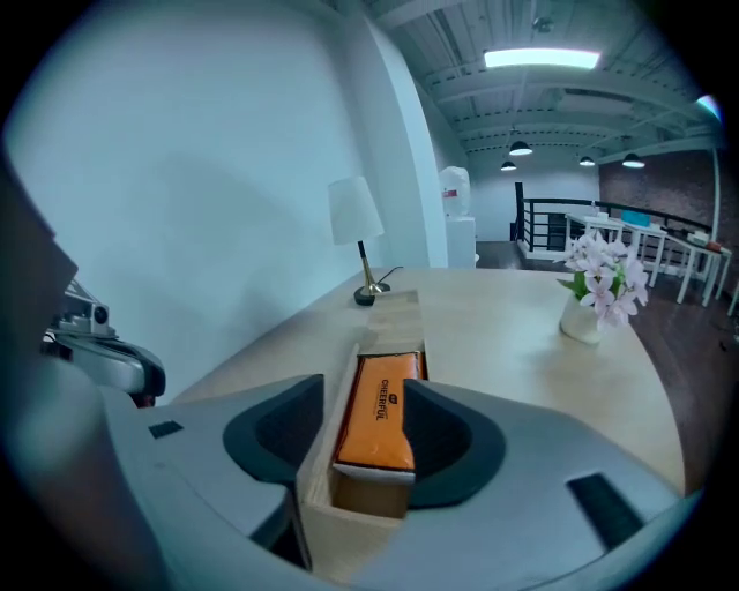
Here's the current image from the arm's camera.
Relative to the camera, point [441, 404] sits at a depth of 6.2 cm.
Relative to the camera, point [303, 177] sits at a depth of 59.2 cm.
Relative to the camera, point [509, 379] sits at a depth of 22.2 cm.
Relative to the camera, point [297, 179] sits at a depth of 57.6 cm.
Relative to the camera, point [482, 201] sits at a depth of 393.0 cm.
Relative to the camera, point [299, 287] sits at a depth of 64.8 cm.
